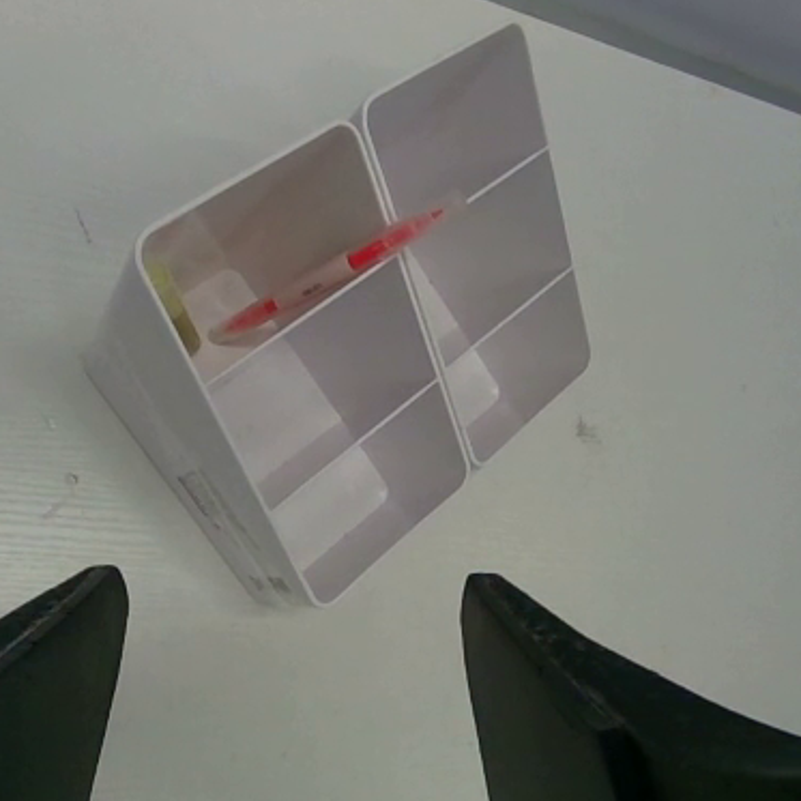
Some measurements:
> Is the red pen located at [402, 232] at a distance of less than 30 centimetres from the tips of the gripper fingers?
yes
